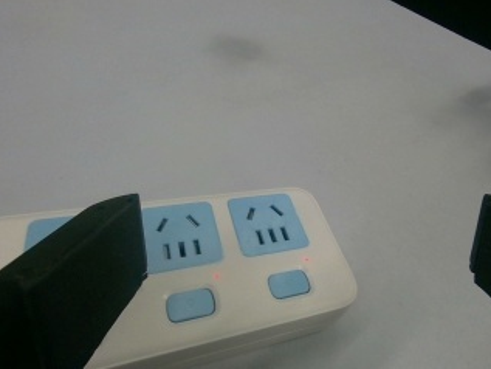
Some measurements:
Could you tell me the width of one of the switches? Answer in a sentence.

The span of one of the switches from edge to edge is 0.010 m.

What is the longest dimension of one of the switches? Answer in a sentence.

In the real world, the longest dimension of one of the switches is about 0.019 m.

